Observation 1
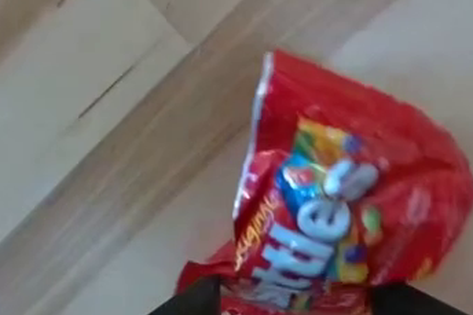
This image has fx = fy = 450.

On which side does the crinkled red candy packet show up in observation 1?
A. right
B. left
A

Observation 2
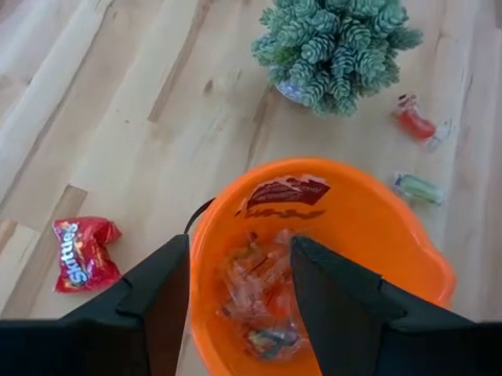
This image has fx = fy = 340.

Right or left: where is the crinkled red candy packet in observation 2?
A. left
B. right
A

